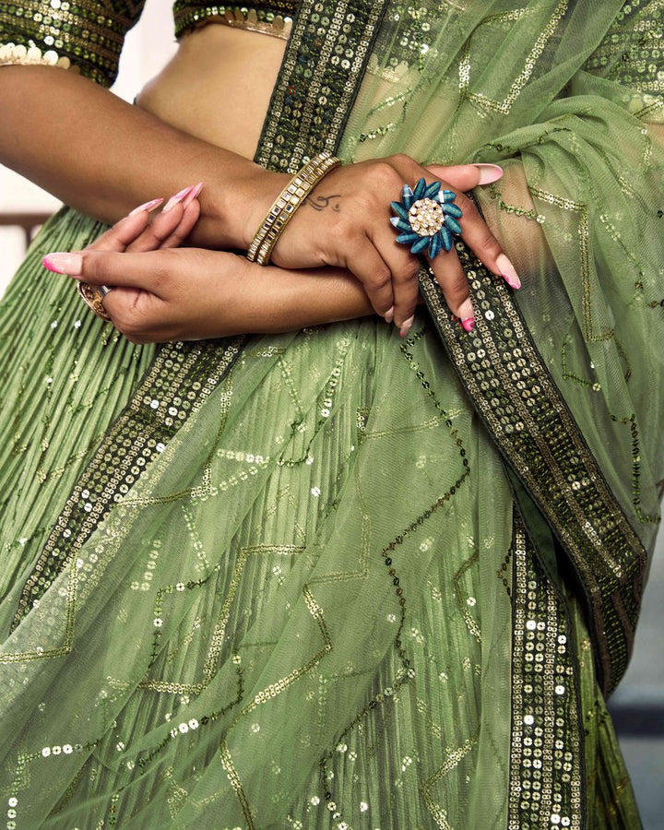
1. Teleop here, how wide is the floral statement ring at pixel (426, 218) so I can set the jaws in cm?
I'd say 4.1 centimeters.
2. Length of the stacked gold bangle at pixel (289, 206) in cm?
My estimate is 6.9 centimeters.
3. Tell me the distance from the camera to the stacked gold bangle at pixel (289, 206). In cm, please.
About 73.3 centimeters from the camera.
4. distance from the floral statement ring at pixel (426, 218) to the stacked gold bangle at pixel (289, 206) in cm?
That's roughly 7.4 centimeters.
